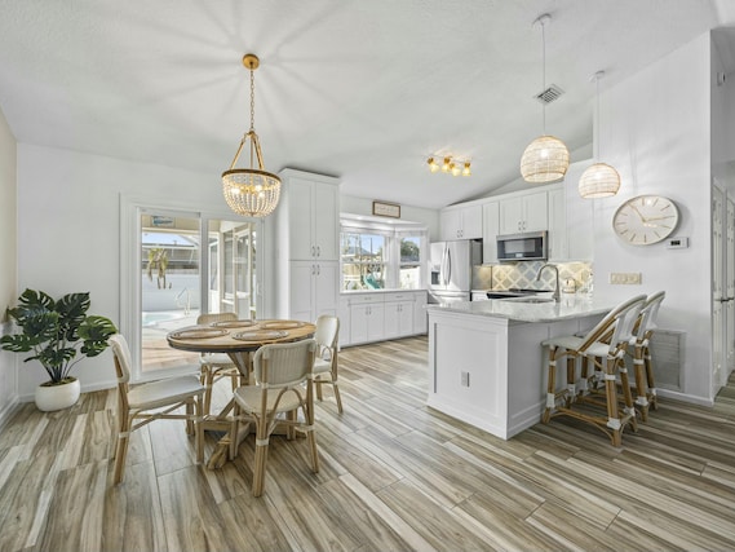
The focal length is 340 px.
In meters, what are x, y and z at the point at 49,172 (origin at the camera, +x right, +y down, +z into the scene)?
(-3.17, -1.03, 3.26)

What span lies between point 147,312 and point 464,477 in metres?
3.77

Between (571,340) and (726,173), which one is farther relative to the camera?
(726,173)

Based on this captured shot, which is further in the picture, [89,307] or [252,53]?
[89,307]

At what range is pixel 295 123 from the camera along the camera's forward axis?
355 centimetres

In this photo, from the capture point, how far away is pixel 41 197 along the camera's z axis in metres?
3.23

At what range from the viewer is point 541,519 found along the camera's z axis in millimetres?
1671

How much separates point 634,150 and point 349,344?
424 centimetres

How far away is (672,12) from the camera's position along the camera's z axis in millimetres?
2760

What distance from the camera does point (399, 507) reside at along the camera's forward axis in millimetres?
1740

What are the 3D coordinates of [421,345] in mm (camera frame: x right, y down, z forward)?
(881, 1148, 5553)

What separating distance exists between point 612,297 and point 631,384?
0.87m

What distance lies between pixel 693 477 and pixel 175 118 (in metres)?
4.75

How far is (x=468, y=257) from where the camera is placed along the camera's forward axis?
590cm

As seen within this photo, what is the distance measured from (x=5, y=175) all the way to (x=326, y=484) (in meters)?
3.68

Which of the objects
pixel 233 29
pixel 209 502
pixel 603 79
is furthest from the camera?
pixel 603 79

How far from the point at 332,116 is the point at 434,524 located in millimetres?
3517

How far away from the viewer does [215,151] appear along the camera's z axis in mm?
3800

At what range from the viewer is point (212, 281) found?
4252 mm

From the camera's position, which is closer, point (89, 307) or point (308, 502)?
point (308, 502)

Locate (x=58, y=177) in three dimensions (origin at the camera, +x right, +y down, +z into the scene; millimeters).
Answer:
(-3116, -989, 3302)

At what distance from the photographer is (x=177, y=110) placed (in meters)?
3.07

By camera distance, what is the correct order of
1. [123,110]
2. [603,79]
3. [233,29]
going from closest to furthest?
[233,29] → [123,110] → [603,79]
